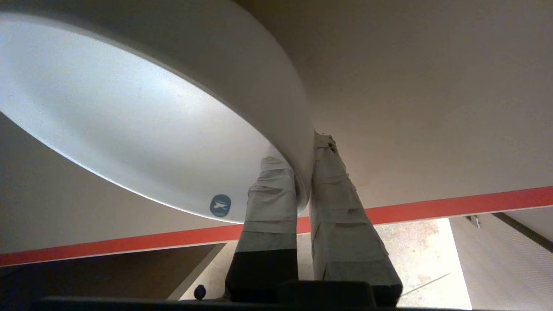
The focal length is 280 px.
Can you tell me which is farther away, the point at <424, 273> or the point at <470, 225>? -> the point at <424, 273>
The point at <449, 26> vs the point at <515, 268>, which is nearer the lens? -> the point at <449, 26>
Along the viewing direction, how far away is the point at <469, 23>? No need to be exact. Write numbers in words. -> one hundred twenty-three millimetres
camera distance: the point at <438, 283> less than the point at <370, 178>? -> no
Taking depth into account, what's the distance between the point at <449, 26> and the point at <470, 225>? No need to be exact. Write numbers in words. -> four hundred thirty-two millimetres
